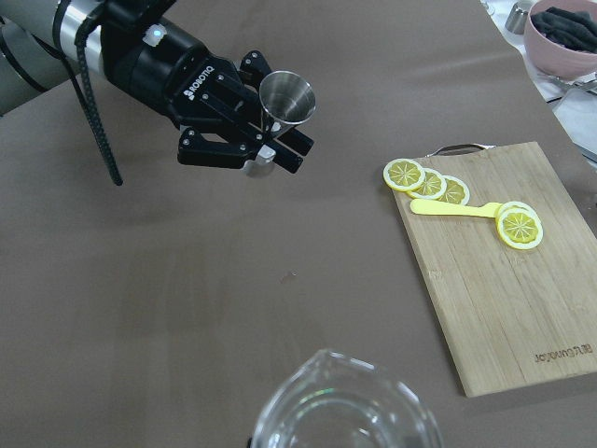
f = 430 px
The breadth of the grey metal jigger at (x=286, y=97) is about 49 mm.
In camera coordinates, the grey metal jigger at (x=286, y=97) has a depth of 401 mm.
